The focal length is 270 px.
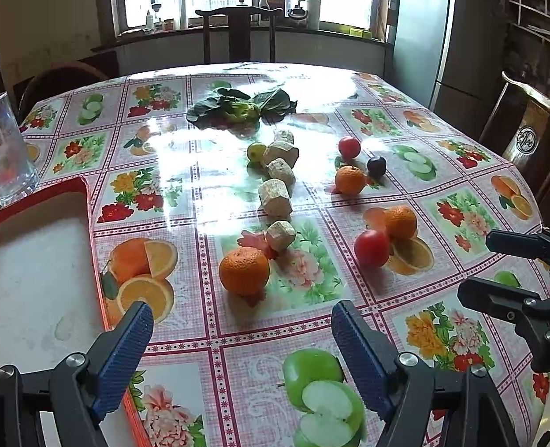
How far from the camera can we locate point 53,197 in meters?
0.233

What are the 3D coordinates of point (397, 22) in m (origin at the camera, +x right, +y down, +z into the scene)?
(0.867, -1.325, 1.303)

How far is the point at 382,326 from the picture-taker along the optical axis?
18.9 cm

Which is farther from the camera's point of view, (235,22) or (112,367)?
(235,22)

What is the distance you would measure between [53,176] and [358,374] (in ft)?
1.400

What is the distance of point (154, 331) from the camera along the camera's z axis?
0.169 m

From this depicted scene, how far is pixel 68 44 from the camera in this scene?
1.001 metres

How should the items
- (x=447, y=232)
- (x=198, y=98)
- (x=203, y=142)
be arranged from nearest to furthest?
(x=447, y=232), (x=203, y=142), (x=198, y=98)

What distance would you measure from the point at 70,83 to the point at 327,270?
1810mm

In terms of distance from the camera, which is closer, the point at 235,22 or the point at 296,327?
the point at 296,327

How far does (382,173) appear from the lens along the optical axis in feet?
1.085

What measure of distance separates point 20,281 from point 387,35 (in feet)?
6.829

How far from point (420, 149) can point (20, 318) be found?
0.542m

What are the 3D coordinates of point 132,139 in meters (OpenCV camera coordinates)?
(-0.212, -0.131, 0.357)

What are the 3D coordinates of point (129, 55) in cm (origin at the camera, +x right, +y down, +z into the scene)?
(-81.1, -100.4, 120.0)

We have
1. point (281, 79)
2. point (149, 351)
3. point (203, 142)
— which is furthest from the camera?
point (281, 79)

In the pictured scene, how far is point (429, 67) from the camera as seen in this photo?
1.172 metres

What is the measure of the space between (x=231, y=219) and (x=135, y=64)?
156.4cm

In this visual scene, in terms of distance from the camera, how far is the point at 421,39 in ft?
3.783

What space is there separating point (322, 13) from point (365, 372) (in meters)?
1.932

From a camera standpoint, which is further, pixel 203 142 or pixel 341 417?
pixel 203 142

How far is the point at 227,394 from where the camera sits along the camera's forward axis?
0.145 m

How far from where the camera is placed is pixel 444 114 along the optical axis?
121.1 centimetres
